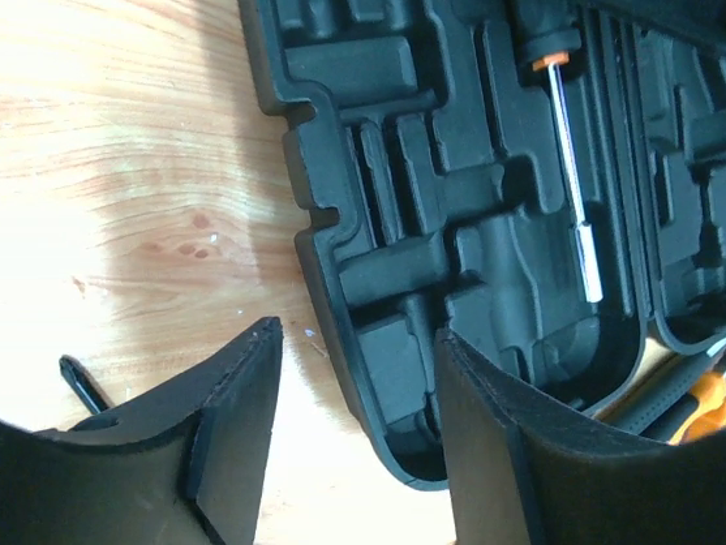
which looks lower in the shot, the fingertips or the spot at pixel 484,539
the spot at pixel 484,539

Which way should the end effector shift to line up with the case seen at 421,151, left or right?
right

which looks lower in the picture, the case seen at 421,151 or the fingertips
the fingertips

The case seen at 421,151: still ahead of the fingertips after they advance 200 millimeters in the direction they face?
no

